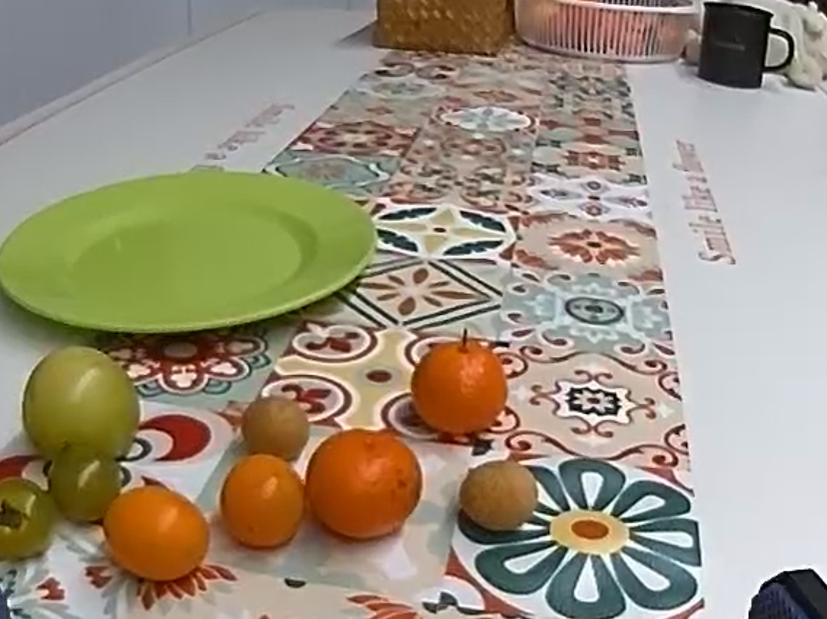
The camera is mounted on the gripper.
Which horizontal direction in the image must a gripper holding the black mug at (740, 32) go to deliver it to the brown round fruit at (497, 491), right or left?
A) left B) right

A) left

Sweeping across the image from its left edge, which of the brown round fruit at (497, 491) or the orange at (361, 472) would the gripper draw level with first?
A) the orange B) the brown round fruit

A) the orange

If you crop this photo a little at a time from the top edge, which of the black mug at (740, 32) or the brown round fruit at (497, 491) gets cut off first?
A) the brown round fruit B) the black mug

B) the black mug

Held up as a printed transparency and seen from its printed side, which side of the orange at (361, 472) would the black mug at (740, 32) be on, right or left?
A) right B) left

A) right

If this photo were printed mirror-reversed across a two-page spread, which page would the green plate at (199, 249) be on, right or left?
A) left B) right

B) right

